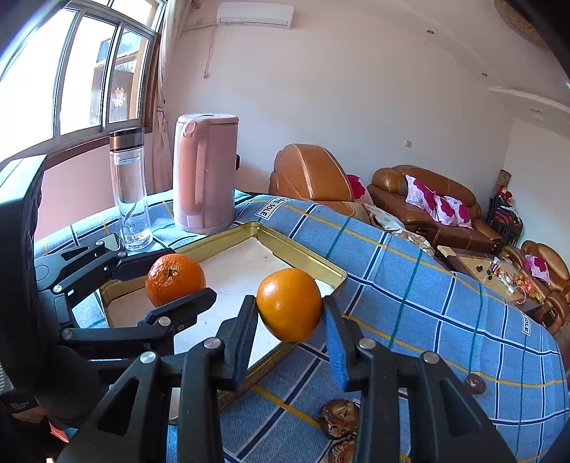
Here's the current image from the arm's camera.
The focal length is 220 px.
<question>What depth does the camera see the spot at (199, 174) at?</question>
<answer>approximately 33.1 cm</answer>
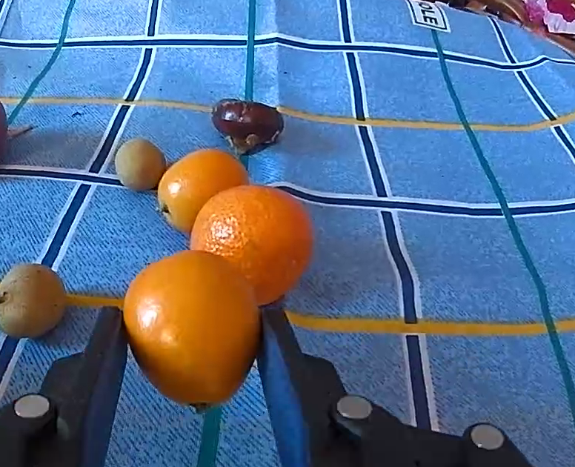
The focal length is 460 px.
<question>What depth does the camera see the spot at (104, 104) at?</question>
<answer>approximately 26.5 cm</answer>
